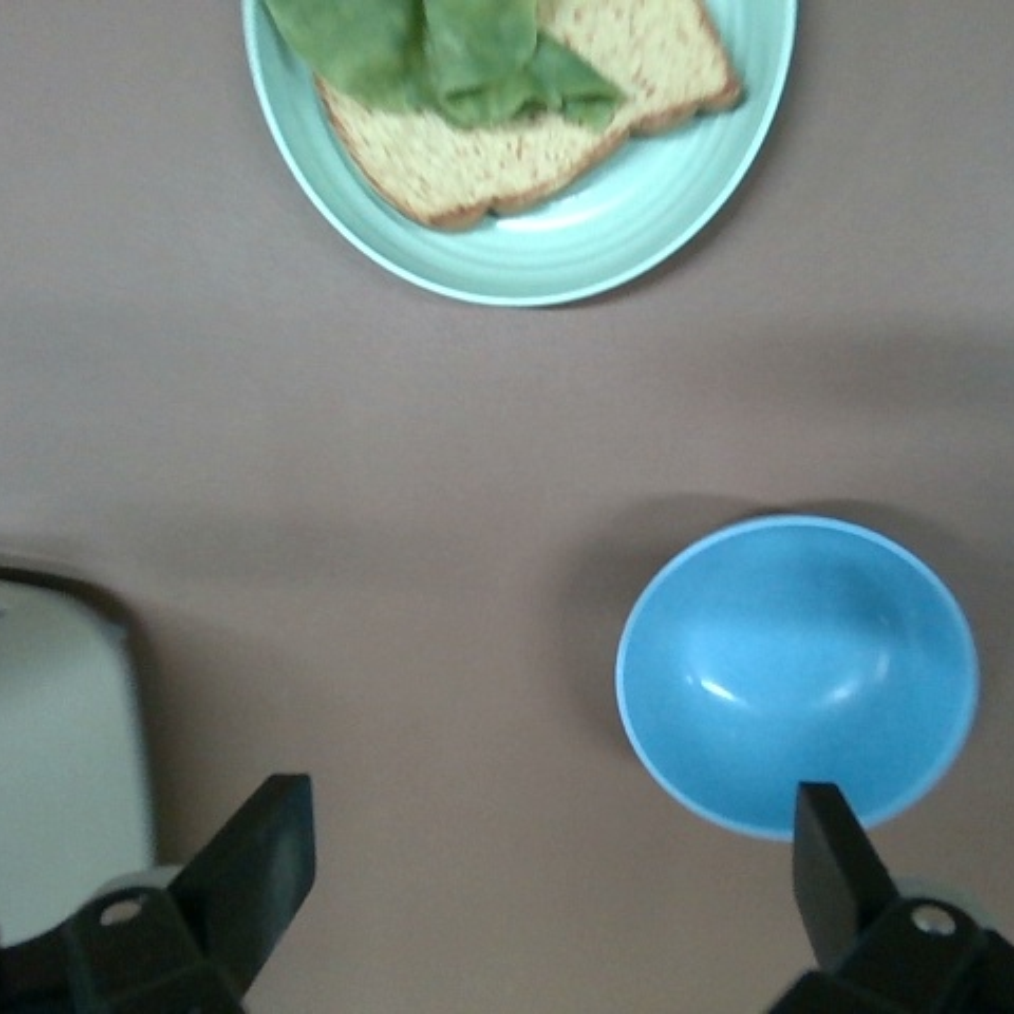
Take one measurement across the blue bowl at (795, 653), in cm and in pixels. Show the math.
Real span ≈ 13.9 cm
Edges: (618, 704), (973, 645)
Span in the image = sqrt((973 - 618)^2 + (704 - 645)^2) = 360 px
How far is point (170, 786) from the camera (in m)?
0.423
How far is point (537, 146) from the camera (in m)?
0.303
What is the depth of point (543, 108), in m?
0.298
